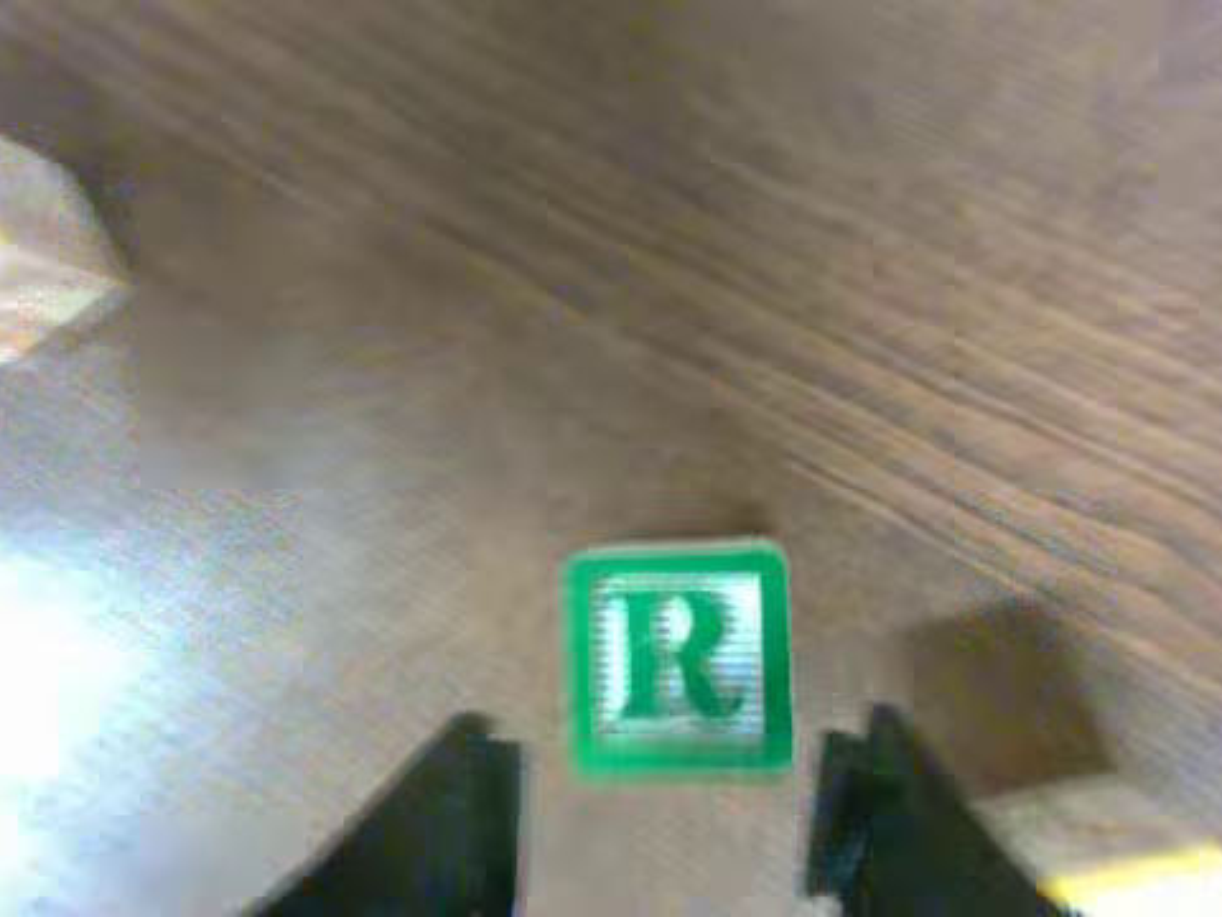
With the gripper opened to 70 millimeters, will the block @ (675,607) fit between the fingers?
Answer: yep
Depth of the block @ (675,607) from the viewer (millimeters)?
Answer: 112 millimeters
